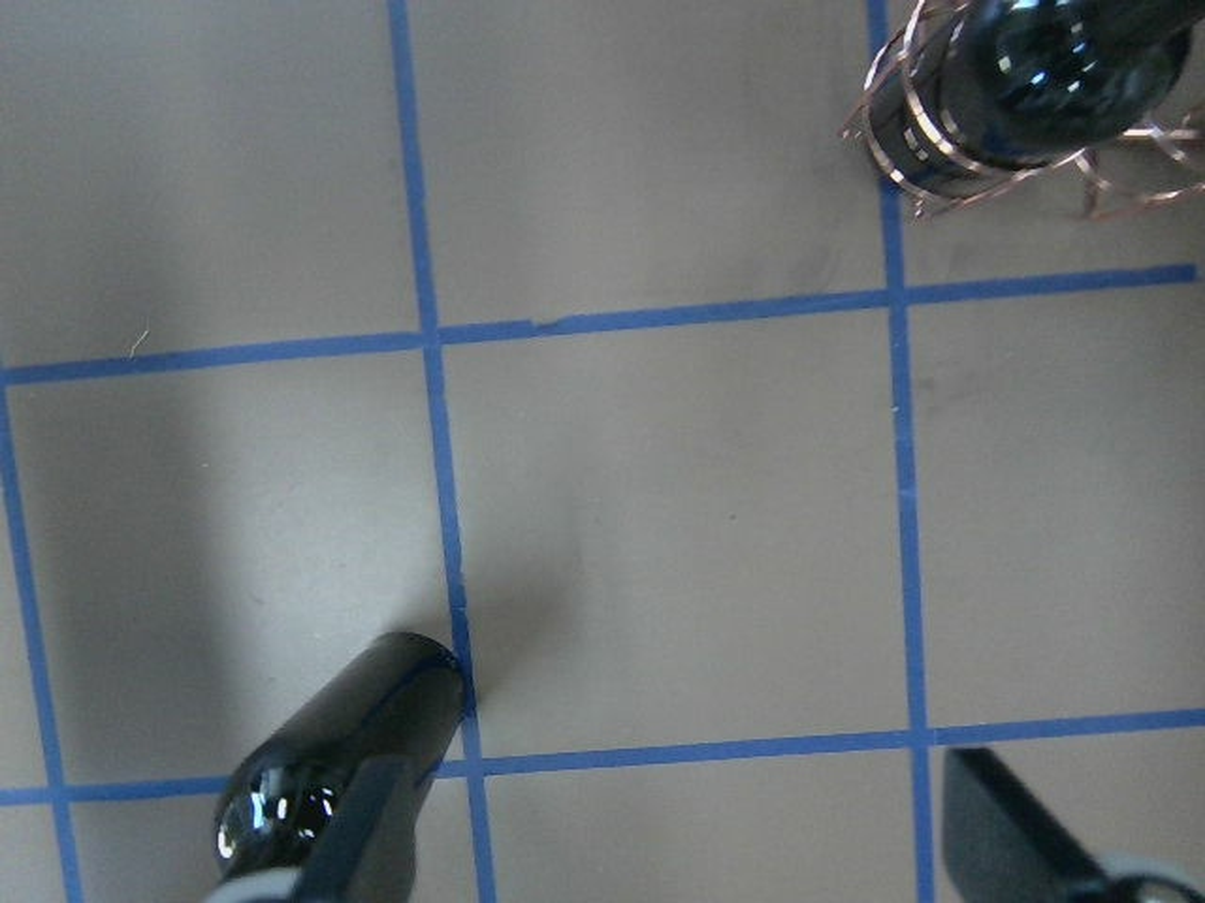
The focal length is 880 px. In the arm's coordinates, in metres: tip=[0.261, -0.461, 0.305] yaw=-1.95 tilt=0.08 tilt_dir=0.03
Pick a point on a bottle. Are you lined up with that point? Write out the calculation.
Bottle: at (1023, 83)
Going straight down, the gripper lands at: (649, 535)
Error right in the picture ≈ 0.124 m
Error up in the picture ≈ 0.170 m
Picture right, in the arm's axes = (cos(yaw), sin(yaw)) = (cos(-1.95), sin(-1.95)) = (-0.370, -0.929)
Picture up, in the arm's axes = (-sin(yaw), cos(yaw)) = (0.929, -0.370)
Move = error right × picture right + error up × picture up = 0.124 × (-0.370, -0.929) + 0.170 × (0.929, -0.370) = (0.112, -0.178) m
Target = tip + move = (0.261, -0.461) + (0.112, -0.178) = (0.373, -0.639) m
Length of the move = √(0.112² + (-0.178)²) = 0.210 m
Lined up (within 0.02 m)? 0.210 ≥ 0.02, so no
